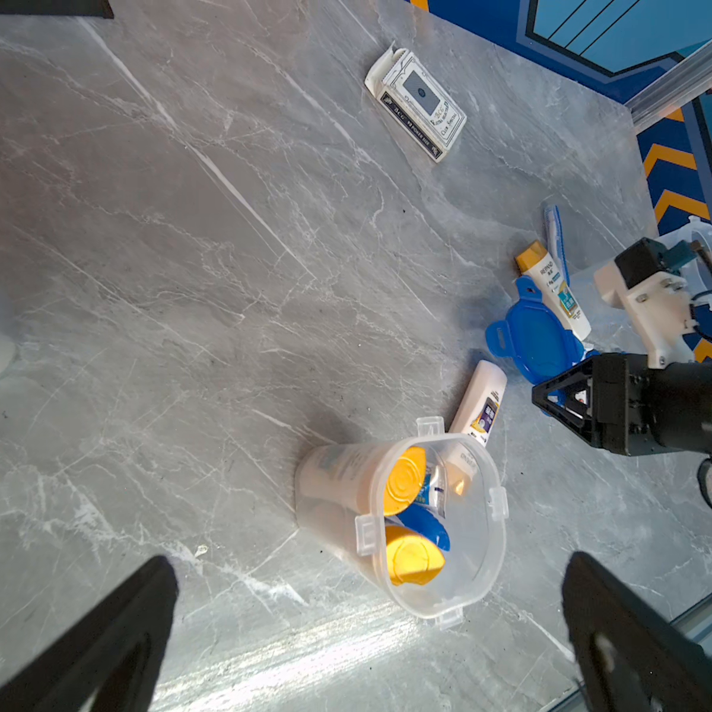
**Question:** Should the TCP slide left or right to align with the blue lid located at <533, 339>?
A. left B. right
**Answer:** B.

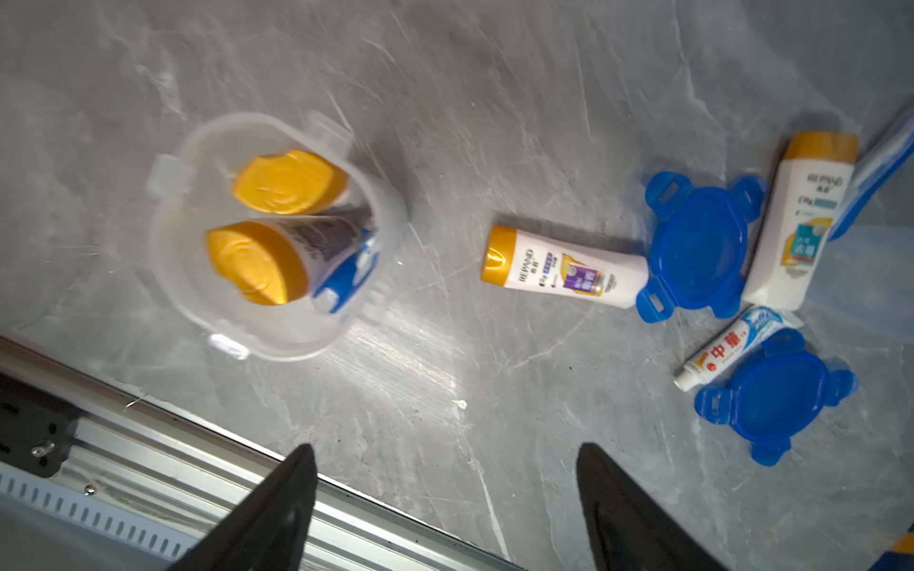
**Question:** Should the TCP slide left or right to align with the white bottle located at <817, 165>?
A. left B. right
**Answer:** B.

